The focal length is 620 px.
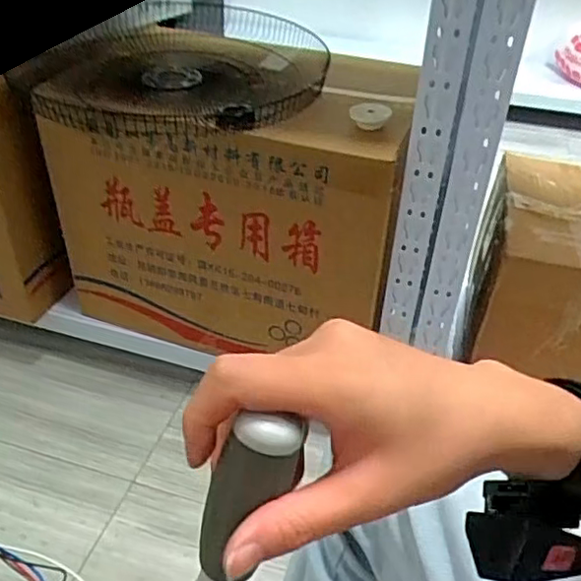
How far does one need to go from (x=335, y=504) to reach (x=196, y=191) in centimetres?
84.2

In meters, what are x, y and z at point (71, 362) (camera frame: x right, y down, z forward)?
(-0.494, 0.163, 1.403)

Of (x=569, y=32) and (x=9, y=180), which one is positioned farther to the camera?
(x=569, y=32)

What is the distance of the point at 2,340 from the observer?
1462mm

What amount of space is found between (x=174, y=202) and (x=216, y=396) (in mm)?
858

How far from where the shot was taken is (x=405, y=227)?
0.897m

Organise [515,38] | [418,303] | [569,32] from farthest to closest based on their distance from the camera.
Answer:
[569,32] > [418,303] > [515,38]

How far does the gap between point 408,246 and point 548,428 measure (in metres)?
0.661

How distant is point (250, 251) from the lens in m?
1.030

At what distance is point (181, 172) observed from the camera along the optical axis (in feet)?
3.289

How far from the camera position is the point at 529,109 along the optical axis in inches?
99.03

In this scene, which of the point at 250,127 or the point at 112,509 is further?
the point at 112,509

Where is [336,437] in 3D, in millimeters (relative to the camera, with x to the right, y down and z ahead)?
(17, 56, 235)

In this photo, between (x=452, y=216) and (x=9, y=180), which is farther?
(x=9, y=180)

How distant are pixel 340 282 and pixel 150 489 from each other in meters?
0.506

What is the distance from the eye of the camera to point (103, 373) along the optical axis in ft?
4.473

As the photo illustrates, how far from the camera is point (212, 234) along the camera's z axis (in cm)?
104.0

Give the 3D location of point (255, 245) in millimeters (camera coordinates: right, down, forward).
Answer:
(-57, -73, 1015)

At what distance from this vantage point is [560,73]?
2.366 m

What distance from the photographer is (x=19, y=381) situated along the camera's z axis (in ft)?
4.453

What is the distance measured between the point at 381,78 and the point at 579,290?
464 millimetres

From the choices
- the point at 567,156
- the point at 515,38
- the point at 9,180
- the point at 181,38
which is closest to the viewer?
the point at 515,38

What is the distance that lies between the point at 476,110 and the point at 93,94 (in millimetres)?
642
